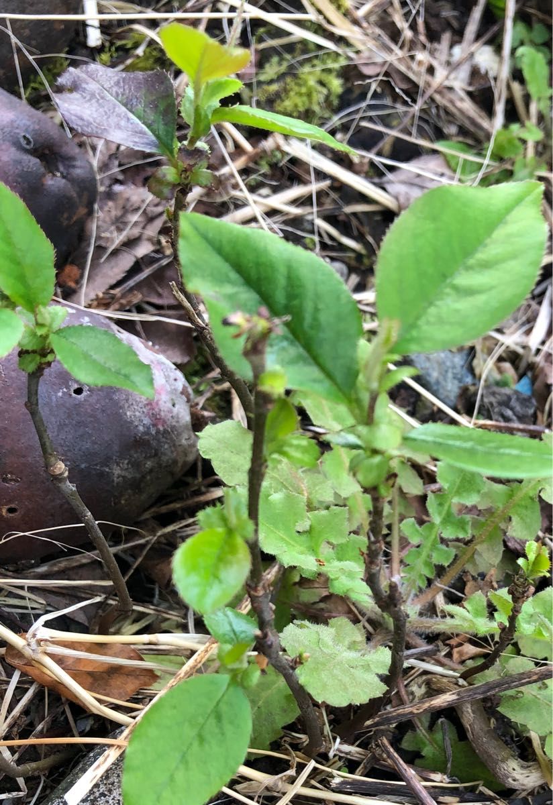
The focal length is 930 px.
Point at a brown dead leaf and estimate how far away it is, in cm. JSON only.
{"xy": [90, 671], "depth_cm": 29.7}
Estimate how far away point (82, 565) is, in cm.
33.1
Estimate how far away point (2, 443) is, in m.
0.287
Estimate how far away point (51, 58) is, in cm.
39.7
